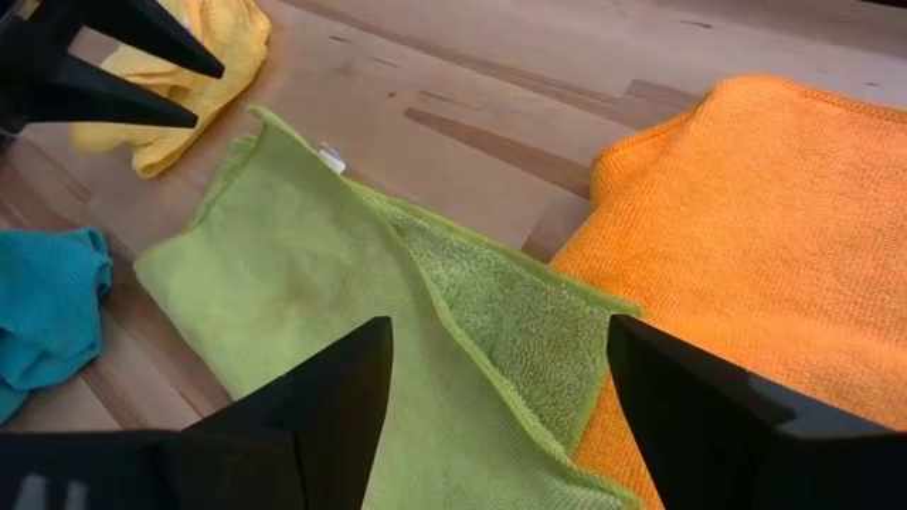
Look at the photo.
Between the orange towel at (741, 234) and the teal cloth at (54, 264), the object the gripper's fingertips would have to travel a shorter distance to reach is the orange towel.
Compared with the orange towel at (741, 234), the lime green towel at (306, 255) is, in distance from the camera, farther.
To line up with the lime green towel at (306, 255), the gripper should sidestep left.
